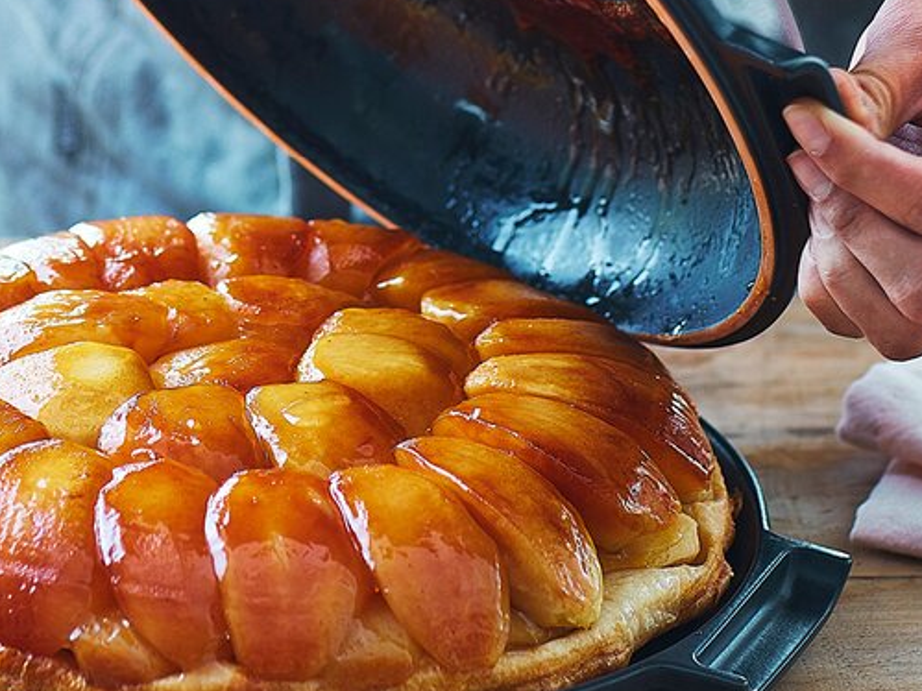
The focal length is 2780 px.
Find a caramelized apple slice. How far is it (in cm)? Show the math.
Position in the image: (614, 405)
Endpoints: (490, 359), (712, 451)
Span in pixels = sqrt((712 - 490)**2 + (451 - 359)**2) = 240 px
Real span ~ 7.0 cm
Distance = focal length * real span / span in pixels = 2780 * 7.0 / 240 = 81.1 cm
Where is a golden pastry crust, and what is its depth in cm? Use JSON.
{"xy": [209, 682], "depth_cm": 72.1}
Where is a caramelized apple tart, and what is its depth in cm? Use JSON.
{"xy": [231, 481], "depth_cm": 74.2}
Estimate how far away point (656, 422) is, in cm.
81.3
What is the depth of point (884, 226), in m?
0.749
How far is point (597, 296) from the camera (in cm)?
88.7
